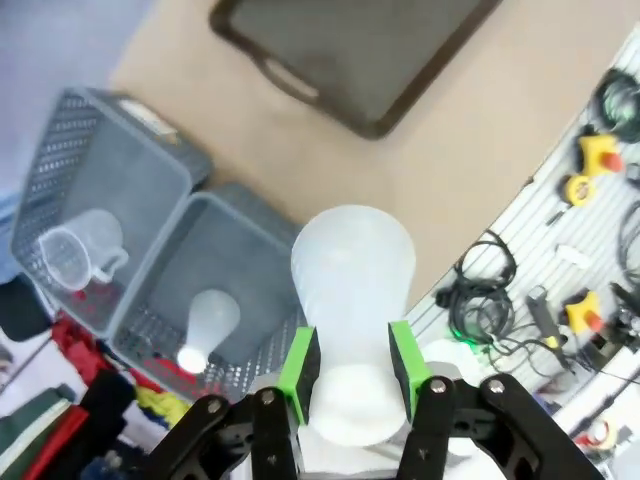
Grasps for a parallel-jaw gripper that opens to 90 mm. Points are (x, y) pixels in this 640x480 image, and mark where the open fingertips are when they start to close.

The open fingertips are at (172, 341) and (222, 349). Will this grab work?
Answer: Yes

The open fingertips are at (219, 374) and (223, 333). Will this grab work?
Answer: No

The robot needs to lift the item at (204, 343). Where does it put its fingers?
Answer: [[175, 328], [222, 364]]

